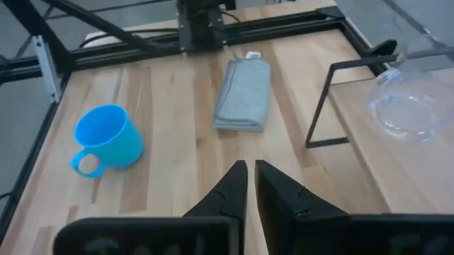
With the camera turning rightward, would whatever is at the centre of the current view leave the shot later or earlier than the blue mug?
Later
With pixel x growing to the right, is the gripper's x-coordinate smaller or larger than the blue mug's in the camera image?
Larger
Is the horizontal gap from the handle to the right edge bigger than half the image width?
Yes
